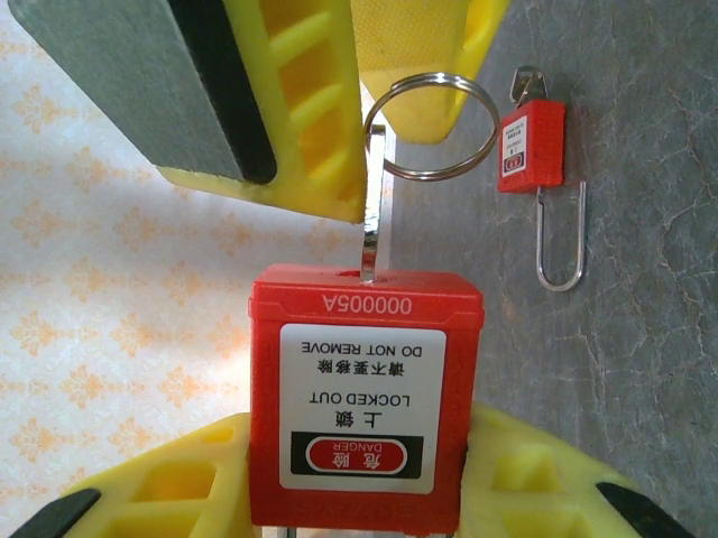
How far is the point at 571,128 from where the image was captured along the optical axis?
235mm

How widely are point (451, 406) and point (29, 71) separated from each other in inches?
27.09

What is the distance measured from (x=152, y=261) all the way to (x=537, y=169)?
20.06 inches

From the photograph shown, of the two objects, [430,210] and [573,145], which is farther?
[430,210]

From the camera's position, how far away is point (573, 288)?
9.00 inches

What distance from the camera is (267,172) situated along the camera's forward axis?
0.061 m

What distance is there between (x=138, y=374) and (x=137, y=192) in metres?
0.246

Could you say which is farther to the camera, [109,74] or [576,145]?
[576,145]

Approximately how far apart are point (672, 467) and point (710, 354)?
4.8 cm

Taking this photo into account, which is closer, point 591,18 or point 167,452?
point 167,452

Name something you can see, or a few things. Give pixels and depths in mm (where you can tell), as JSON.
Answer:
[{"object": "red padlock", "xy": [365, 392], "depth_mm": 72}, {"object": "key ring", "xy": [430, 123]}]

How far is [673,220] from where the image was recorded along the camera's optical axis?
17.1 centimetres

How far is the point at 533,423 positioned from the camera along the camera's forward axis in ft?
0.851

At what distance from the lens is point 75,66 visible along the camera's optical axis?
69mm

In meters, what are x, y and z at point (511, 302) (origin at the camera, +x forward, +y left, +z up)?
(0.290, -0.104, -0.021)

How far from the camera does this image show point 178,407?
0.606 m

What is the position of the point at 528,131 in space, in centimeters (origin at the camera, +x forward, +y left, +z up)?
(23.9, -9.5, 7.5)

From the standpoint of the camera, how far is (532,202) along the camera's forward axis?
271mm
